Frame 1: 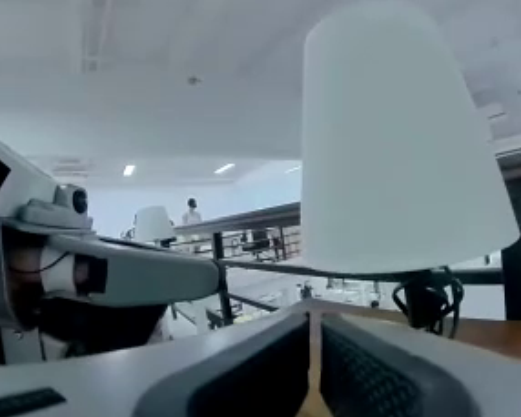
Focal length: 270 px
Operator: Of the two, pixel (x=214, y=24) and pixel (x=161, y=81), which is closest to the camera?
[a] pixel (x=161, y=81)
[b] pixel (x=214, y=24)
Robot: b
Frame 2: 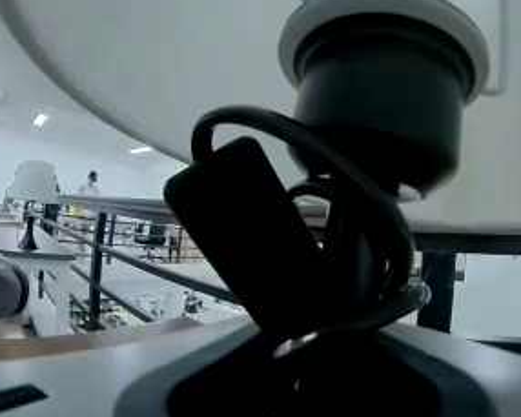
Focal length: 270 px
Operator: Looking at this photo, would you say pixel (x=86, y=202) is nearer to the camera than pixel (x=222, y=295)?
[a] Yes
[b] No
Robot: b
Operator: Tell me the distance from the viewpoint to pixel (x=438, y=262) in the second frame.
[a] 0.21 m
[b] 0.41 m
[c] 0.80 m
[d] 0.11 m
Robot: b
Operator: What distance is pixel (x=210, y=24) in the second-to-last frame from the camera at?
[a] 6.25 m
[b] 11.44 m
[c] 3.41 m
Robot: c
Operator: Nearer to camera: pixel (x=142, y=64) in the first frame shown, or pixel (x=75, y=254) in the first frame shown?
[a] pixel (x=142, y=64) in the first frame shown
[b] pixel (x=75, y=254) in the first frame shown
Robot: b
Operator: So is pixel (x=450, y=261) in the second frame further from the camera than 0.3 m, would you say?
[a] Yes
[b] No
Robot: a
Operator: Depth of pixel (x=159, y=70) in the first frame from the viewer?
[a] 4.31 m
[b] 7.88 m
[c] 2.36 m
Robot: a
